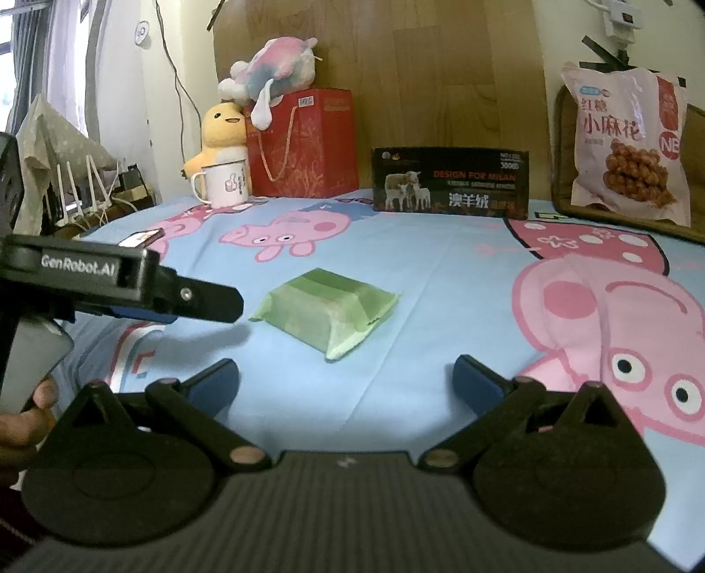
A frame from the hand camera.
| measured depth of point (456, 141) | 20.2 inches |
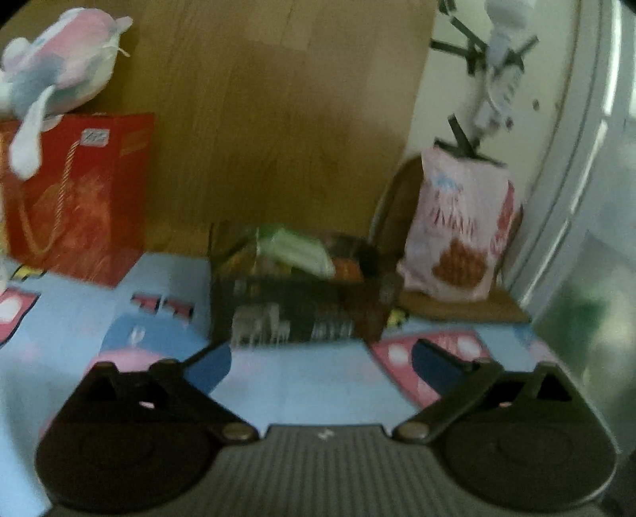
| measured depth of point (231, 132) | 13.5 inches |
